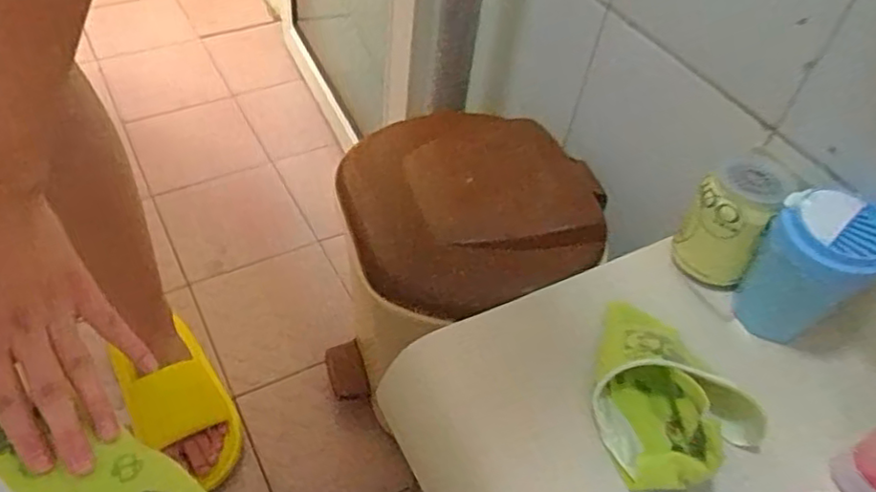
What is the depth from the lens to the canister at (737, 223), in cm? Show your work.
Edges: (759, 158), (693, 281)
Actual size across the view ≈ 11.0 cm
Size in the image = √((759 - 693)² + (281 - 158)²) = 140 px
Focal length ≈ 660 px
Depth = focal length × actual size / size in the image = 660 × 11.0 / 140 = 51.9 cm
